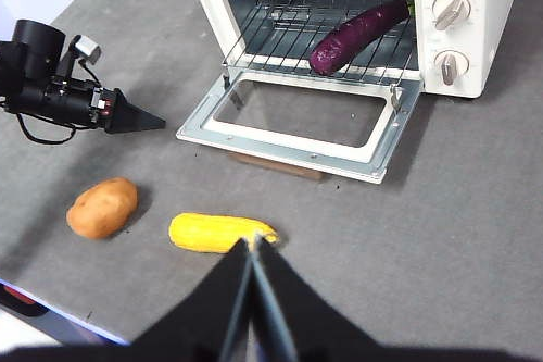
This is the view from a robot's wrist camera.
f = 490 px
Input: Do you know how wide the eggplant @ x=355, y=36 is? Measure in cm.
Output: 3.8 cm.
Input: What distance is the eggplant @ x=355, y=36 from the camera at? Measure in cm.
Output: 57.4 cm.
